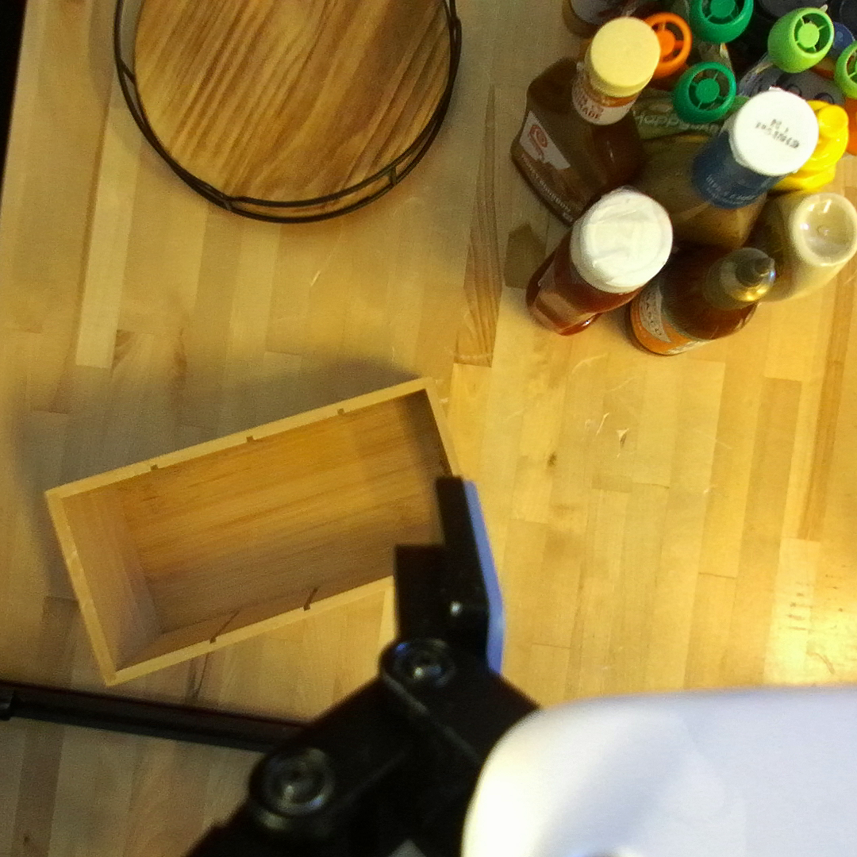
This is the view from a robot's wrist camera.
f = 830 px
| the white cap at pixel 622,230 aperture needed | 58 millimeters |
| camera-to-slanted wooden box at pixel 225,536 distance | 614 millimeters |
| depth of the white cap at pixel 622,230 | 465 millimeters |
